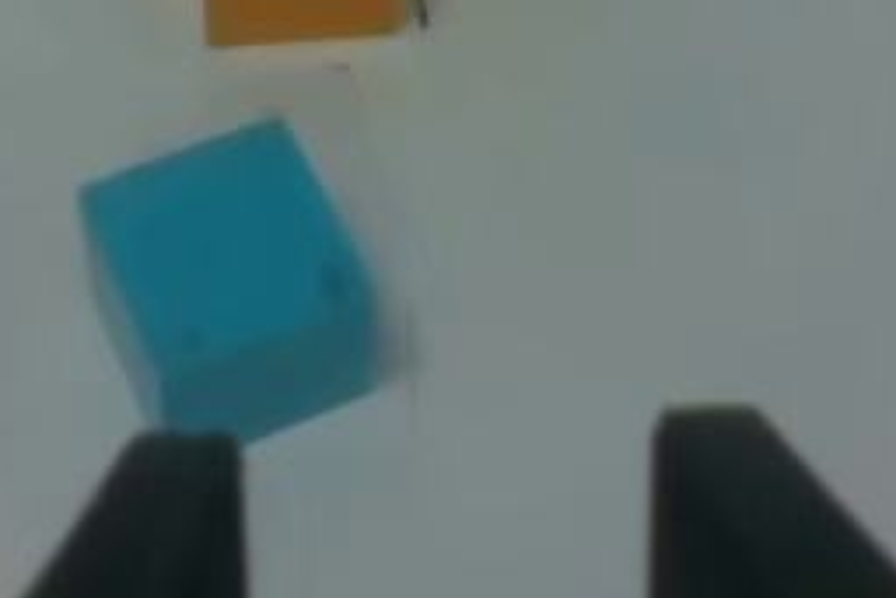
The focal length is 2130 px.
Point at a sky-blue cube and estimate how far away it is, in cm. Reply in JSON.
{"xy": [229, 271], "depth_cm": 36.8}
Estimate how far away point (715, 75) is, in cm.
44.4
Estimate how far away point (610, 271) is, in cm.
41.4
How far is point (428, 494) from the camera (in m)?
0.382
